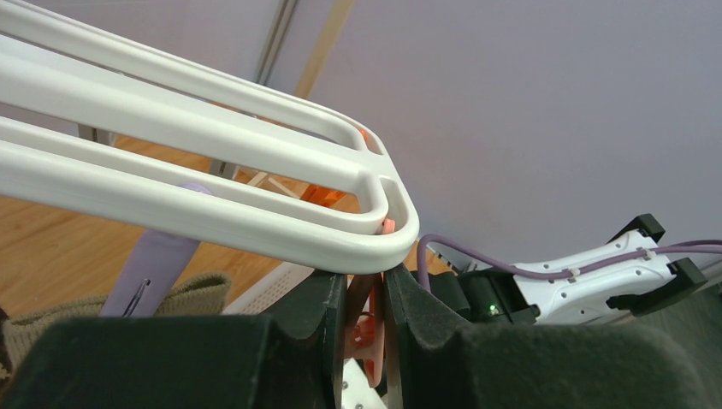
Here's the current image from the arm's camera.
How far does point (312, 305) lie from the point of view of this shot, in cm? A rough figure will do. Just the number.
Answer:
9
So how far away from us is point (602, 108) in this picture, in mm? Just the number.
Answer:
658
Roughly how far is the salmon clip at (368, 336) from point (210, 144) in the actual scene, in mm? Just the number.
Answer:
87
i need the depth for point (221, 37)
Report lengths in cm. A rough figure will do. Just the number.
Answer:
75
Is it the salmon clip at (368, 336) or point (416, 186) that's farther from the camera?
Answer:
point (416, 186)
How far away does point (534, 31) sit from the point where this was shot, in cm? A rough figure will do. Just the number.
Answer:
65
